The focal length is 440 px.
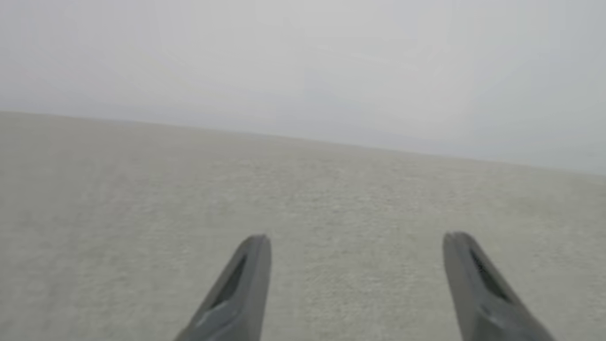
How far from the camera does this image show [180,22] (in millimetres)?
495

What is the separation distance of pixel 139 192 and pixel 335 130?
32.6 cm

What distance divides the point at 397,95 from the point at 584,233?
1.027 feet

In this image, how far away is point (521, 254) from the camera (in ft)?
0.910

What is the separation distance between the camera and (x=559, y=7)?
1.687ft

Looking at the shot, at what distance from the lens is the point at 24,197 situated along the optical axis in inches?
11.04

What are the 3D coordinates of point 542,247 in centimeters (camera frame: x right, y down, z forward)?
(16.9, 5.4, 28.6)

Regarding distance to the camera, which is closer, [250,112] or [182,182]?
[182,182]

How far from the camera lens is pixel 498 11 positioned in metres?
0.514

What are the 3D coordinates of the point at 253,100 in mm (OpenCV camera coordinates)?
(-61, -86, 549)

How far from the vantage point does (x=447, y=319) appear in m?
0.227

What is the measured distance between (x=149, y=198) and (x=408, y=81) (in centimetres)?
37.9

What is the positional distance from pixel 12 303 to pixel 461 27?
1.679 ft

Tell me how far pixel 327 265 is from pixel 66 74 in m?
0.410

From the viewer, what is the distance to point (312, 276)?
24.5cm

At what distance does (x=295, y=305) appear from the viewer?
227mm

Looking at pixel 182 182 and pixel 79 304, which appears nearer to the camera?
pixel 79 304

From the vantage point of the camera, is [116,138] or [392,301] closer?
[392,301]

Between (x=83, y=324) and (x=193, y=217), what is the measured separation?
88 mm

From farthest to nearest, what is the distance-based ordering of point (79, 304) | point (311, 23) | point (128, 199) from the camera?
point (311, 23), point (128, 199), point (79, 304)

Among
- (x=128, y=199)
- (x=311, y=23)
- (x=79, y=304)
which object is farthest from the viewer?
(x=311, y=23)

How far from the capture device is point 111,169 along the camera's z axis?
0.315m

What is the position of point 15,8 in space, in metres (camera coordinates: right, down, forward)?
(-0.291, -0.165, 0.472)
